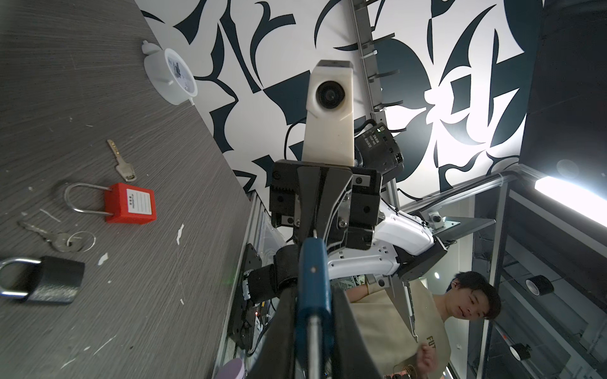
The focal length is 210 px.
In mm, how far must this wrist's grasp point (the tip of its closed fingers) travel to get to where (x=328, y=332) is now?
29

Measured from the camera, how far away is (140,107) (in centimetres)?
33.2

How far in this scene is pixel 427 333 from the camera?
37.36 inches

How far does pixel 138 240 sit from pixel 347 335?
29.7 centimetres

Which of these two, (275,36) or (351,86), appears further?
(275,36)

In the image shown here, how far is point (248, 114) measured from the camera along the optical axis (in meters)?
0.59

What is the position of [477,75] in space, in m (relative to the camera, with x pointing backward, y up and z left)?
(-0.615, 0.286, -0.482)

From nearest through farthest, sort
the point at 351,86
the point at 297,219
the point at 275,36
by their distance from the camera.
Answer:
the point at 351,86
the point at 297,219
the point at 275,36

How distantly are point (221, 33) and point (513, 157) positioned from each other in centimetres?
100.2

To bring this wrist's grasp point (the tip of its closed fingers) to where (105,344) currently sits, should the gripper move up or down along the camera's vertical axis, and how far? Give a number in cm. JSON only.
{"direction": "down", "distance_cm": 8.9}

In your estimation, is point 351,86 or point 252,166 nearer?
point 351,86

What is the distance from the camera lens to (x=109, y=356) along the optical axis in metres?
0.20

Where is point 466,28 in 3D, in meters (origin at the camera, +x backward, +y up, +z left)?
(-0.557, 0.376, -0.407)

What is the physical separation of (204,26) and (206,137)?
9.43 inches

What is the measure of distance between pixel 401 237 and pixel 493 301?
94.5cm

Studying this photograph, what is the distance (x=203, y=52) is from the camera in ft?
1.70

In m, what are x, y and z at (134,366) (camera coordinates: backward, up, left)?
(-0.212, -0.173, 0.176)

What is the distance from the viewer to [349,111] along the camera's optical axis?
0.523 ft

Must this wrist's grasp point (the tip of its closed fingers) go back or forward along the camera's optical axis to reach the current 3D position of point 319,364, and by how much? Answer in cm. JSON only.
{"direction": "back", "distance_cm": 3.7}

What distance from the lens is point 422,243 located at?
0.40 metres

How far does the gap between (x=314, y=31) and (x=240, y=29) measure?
0.587 ft

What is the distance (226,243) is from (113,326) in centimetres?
23.9

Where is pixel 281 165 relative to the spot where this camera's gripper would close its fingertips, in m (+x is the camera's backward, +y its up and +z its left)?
(-0.094, 0.065, 0.026)

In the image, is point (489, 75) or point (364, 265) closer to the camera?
point (364, 265)

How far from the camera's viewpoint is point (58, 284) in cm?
16.9

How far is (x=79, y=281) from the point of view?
7.12 inches

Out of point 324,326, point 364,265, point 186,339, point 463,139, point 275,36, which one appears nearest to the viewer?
point 324,326
